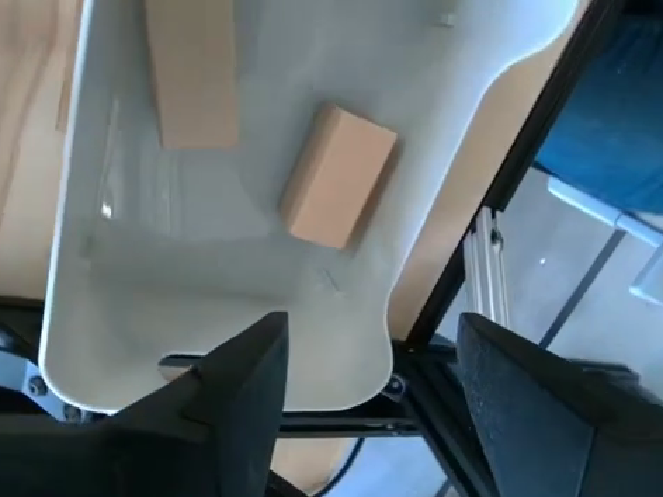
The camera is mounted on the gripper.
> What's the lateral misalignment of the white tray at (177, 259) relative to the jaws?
Roughly 9 centimeters left for the white tray at (177, 259).
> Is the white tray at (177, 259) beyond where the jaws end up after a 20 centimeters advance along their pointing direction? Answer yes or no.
No.
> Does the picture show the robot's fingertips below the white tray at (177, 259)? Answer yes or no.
Yes.
